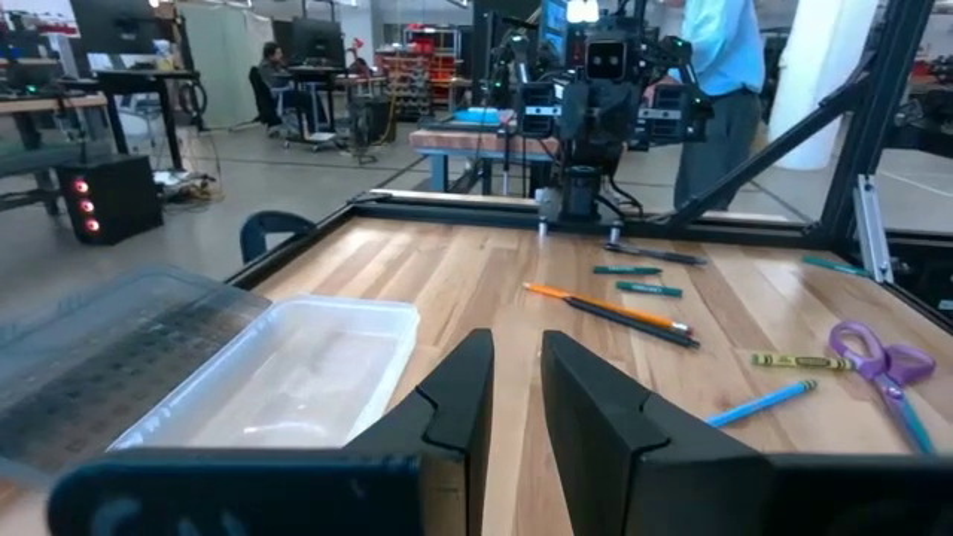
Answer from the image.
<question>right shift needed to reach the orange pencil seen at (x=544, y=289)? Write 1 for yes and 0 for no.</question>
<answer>1</answer>
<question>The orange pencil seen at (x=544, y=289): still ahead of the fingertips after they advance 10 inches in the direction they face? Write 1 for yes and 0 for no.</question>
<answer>1</answer>
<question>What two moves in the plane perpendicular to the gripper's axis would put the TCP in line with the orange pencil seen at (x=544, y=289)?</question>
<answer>2.4 inches right; 5.9 inches down</answer>
